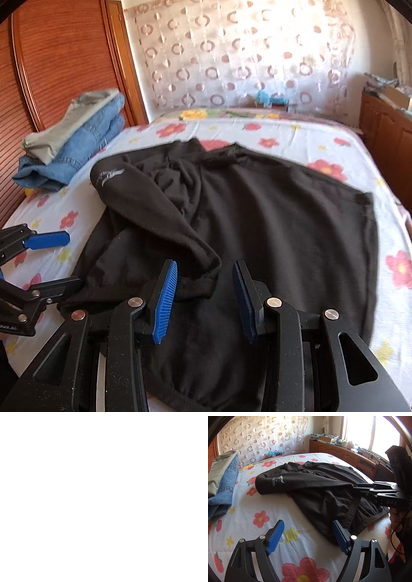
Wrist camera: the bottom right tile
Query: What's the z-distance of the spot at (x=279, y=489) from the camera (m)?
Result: 0.148 meters
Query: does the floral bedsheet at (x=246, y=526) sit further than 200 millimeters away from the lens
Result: nope
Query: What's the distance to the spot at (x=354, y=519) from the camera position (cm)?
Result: 11.5 centimeters
